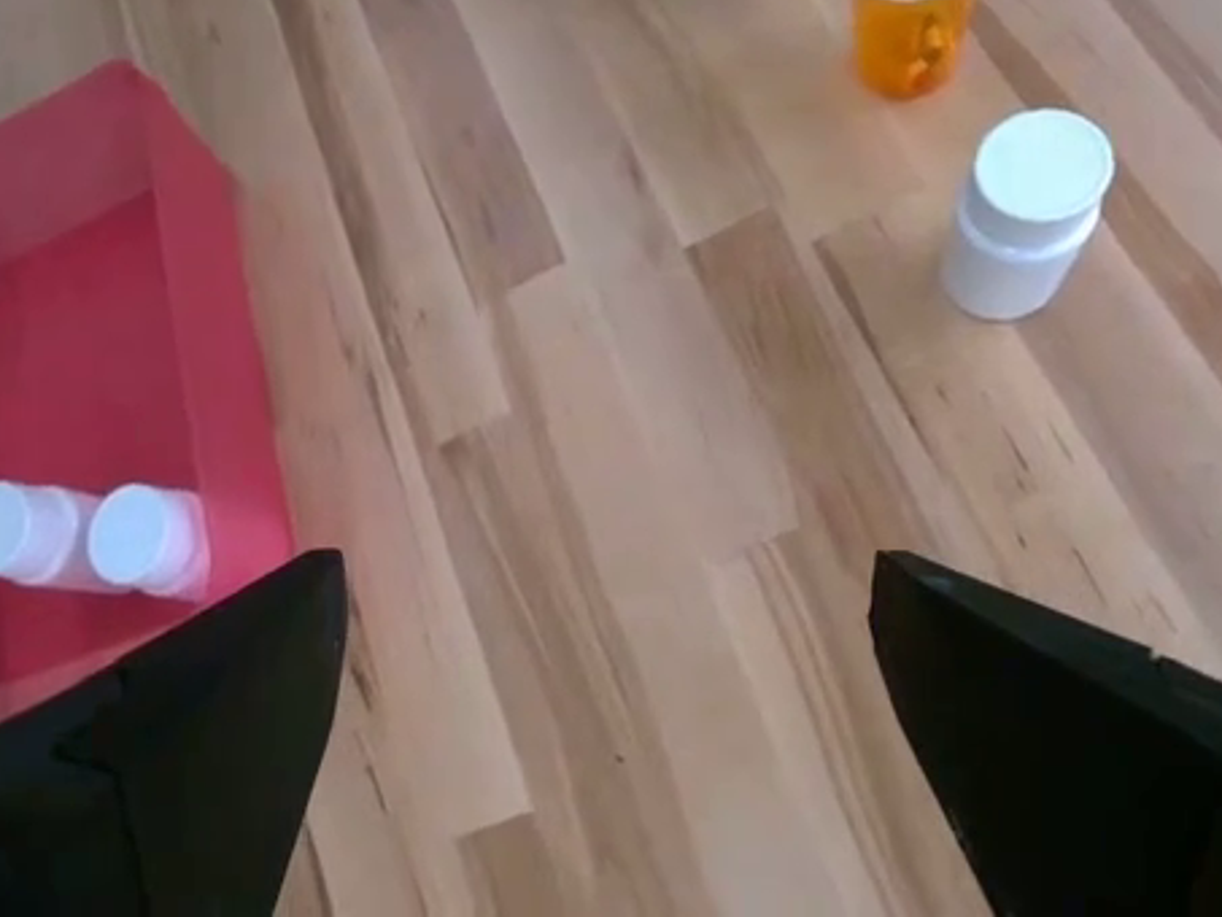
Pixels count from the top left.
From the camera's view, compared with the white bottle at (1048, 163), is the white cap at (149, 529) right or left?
Left.
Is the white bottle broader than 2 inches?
No.
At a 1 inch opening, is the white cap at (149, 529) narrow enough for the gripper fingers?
No.
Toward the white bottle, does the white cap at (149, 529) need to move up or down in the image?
Up.
